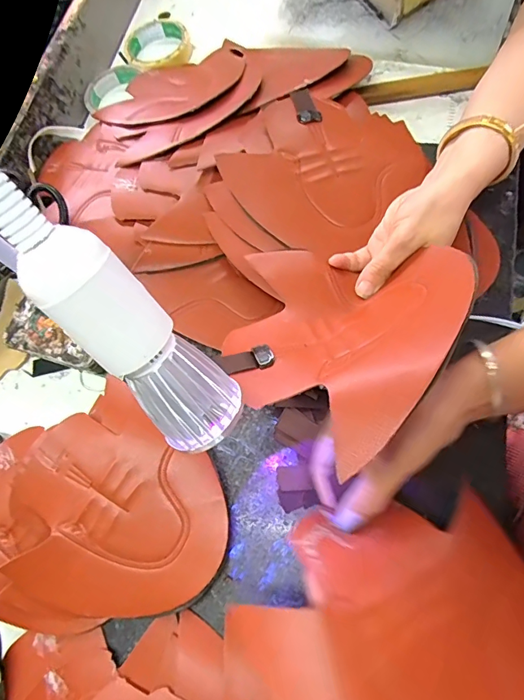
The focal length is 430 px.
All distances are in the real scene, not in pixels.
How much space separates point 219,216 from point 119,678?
38.6 cm

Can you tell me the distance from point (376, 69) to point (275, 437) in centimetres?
47.3

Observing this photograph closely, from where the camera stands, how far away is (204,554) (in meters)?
0.340

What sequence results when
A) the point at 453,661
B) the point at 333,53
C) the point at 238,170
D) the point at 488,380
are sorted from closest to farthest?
the point at 453,661, the point at 488,380, the point at 238,170, the point at 333,53

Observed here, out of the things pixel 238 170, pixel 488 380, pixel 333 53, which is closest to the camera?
pixel 488 380

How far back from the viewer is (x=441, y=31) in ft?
1.665

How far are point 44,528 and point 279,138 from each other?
15.61 inches

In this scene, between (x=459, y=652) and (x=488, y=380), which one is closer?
(x=459, y=652)

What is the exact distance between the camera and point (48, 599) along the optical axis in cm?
34.5

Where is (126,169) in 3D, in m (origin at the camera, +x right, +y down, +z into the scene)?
(-0.142, -0.190, 0.453)

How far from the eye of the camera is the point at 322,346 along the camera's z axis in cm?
30.0

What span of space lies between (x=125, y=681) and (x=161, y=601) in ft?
0.187

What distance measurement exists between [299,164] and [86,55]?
15.51 inches

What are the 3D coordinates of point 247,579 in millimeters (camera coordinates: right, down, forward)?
(-11, 181, 340)

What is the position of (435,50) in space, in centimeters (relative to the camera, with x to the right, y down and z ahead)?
(20.6, -35.5, 51.1)

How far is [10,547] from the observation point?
14.46 inches

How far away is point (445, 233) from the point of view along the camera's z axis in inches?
12.52

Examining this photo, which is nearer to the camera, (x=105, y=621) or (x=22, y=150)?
(x=105, y=621)

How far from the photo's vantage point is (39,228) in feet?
0.529

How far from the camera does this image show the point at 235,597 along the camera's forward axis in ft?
1.101

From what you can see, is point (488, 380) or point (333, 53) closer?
point (488, 380)

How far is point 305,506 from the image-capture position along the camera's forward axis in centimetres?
35.0

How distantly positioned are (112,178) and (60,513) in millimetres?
331
